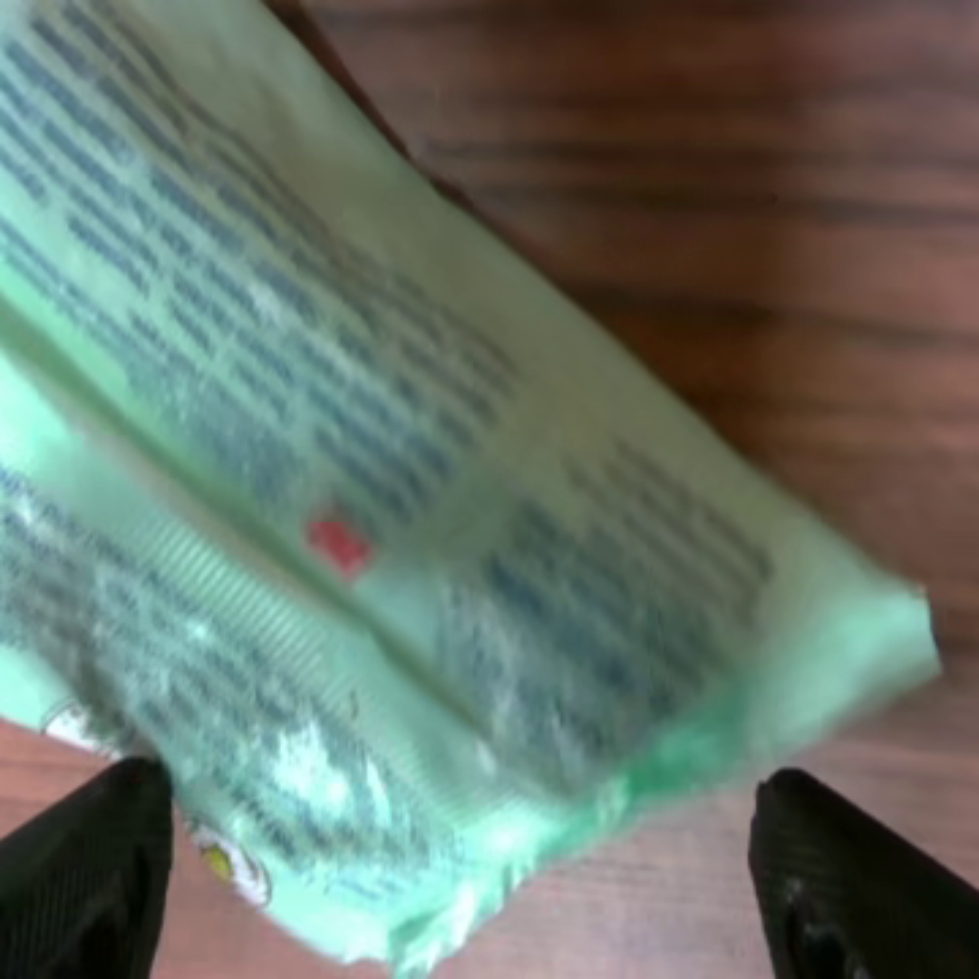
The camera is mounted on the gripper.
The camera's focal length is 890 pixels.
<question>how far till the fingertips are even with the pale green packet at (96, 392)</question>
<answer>0.5 inches</answer>
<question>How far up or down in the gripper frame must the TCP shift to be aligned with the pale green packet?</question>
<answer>1.7 inches up</answer>
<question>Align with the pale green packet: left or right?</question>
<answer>Left</answer>
